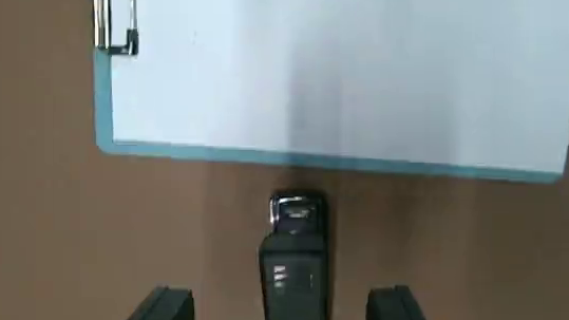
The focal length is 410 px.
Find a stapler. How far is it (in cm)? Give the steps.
Pixel: (296, 306)
Endpoints: (263, 294), (330, 293)
Span in the image = sqrt((330 - 263)**2 + (294 - 293)**2) = 67 px
Physical span ~ 3.4 cm
Distance from the camera = focal length * physical span / span in the image = 410 * 3.4 / 67 = 20.8 cm
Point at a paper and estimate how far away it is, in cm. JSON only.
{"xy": [354, 30], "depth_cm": 25.2}
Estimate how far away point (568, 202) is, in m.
0.273
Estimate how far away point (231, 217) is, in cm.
27.7
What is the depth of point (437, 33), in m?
0.253
